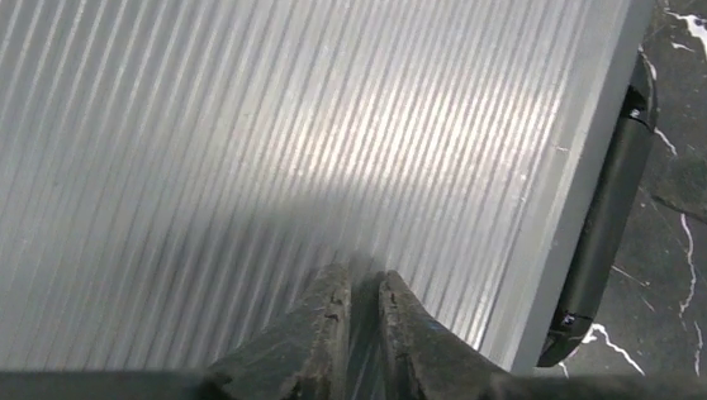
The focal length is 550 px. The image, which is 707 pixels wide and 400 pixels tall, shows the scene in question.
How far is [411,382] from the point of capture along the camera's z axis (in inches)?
3.01

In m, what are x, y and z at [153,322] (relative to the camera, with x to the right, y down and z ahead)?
(-0.053, 0.033, 0.147)

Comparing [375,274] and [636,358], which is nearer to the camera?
[375,274]

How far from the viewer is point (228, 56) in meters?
0.15

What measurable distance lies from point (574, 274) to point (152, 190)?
175 millimetres

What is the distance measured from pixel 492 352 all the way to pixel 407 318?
2.31 inches

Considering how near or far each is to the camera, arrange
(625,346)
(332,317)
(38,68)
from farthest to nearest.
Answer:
(625,346) → (38,68) → (332,317)

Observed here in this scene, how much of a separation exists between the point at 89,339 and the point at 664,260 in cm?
24.6

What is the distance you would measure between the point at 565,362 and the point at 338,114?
0.18 meters

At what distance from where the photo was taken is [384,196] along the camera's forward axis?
15.1 centimetres

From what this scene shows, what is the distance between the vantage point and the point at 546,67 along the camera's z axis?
154 mm

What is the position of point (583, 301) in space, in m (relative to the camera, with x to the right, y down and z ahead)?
(0.099, 0.044, 0.231)

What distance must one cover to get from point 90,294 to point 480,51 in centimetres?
12.5

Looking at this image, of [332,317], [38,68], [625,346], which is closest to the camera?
[332,317]

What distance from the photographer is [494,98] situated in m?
0.15

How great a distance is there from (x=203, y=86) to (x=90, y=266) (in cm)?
5.6

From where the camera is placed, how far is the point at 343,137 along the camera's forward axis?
15.0 centimetres

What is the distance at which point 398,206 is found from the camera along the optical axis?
15.1 cm

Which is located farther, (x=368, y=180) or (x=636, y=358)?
(x=636, y=358)

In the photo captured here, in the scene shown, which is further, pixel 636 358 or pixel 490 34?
pixel 636 358

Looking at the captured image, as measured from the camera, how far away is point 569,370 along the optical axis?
254 mm

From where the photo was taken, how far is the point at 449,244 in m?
0.15

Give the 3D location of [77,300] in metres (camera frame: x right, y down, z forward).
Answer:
(-0.073, 0.027, 0.146)
